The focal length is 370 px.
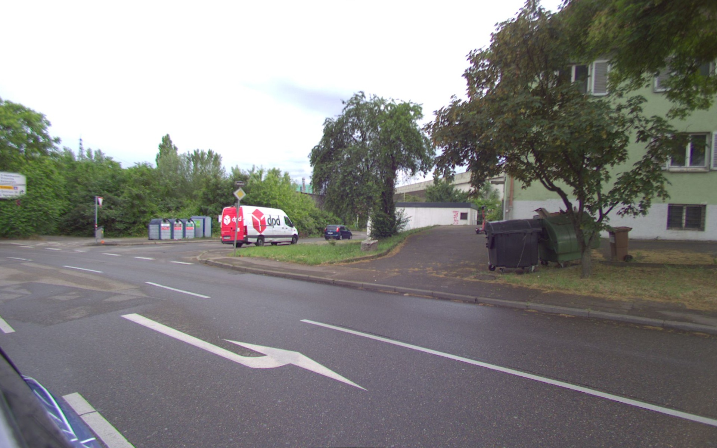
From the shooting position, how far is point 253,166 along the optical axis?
47.0 meters

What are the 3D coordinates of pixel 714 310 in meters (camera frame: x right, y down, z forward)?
(6.09, 1.44, 6.27)

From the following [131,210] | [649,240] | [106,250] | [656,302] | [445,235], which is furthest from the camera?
[131,210]

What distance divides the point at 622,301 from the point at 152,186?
136ft

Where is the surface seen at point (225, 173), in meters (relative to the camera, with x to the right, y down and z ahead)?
(-15.51, -5.77, 45.29)

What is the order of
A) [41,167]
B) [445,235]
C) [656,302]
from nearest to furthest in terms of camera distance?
[656,302] < [445,235] < [41,167]

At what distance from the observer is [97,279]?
10.5 m

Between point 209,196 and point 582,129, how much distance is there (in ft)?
118

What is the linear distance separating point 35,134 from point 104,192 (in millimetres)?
9156

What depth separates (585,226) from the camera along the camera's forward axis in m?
8.95

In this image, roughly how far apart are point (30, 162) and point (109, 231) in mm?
8839

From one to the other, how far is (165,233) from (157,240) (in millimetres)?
799

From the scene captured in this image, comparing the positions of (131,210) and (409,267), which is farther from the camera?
(131,210)

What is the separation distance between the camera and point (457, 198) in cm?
4611

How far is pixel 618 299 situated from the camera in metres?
7.18

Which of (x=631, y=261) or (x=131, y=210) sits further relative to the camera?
(x=131, y=210)

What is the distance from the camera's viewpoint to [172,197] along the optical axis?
39.1 metres

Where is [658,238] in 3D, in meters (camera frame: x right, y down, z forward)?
(11.49, 0.56, 14.03)

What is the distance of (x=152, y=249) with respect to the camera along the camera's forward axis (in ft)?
77.5

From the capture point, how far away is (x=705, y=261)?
31.0ft

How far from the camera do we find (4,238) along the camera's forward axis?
89.5 ft

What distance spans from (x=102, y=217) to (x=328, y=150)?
27.6 m

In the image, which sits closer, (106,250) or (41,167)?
(106,250)
